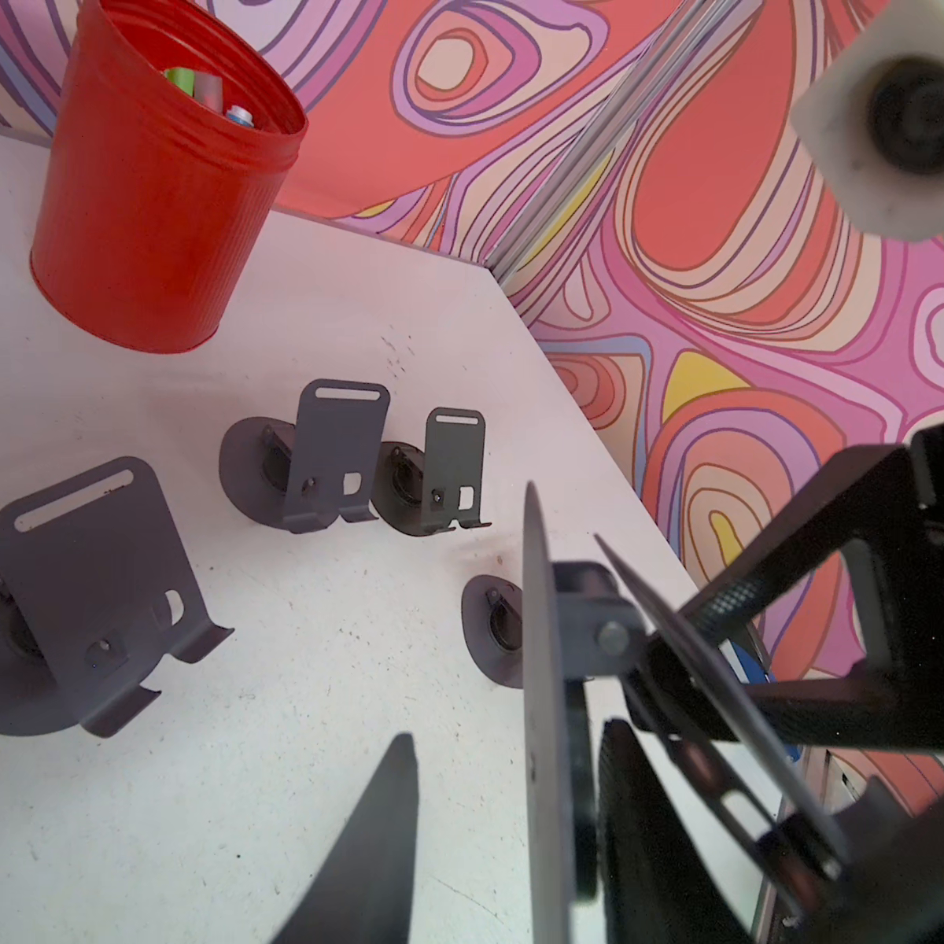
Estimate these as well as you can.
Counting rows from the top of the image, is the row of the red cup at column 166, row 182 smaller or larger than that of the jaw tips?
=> The row number is smaller for the red cup at column 166, row 182.
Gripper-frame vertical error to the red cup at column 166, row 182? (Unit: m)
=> The gripper's vertical error to the red cup at column 166, row 182, expressed in its own frame, is 0.087m up.
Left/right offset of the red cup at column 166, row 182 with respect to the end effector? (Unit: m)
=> Roughly 0.164m to the left for the red cup at column 166, row 182.
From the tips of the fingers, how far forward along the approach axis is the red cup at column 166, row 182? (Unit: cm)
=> That'd be 23.5cm.
